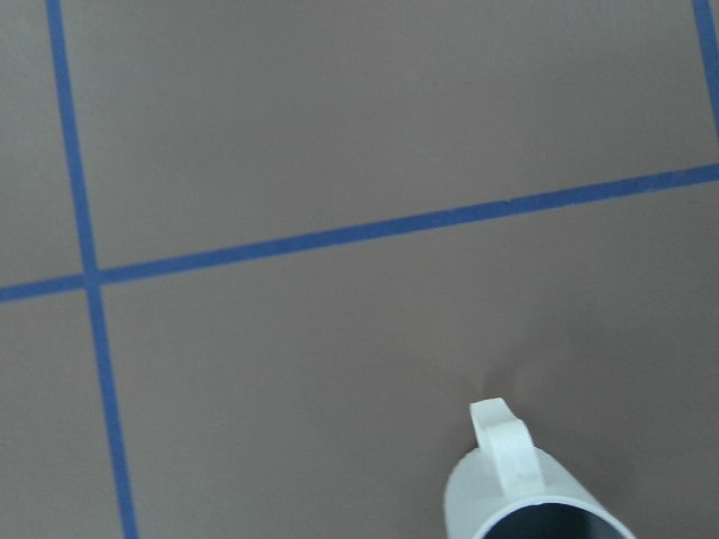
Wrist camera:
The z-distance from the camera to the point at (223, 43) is thirty-three centimetres.
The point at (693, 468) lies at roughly thirty centimetres from the camera.
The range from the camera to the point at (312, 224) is thirty-three centimetres.
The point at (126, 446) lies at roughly thirty-three centimetres from the camera.
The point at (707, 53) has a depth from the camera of thirty-one centimetres.
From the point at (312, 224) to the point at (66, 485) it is twenty-three centimetres.
